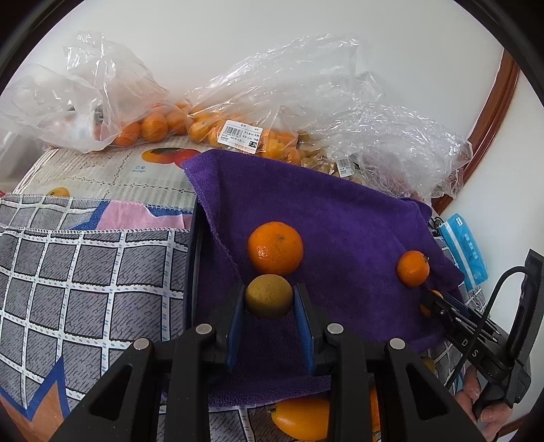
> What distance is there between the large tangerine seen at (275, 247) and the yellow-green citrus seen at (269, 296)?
Just about 4.5 cm.
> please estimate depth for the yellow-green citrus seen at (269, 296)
Around 10.3 cm.
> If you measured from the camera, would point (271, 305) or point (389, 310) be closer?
It looks like point (271, 305) is nearer.
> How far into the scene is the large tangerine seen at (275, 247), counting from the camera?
About 14.2 cm.
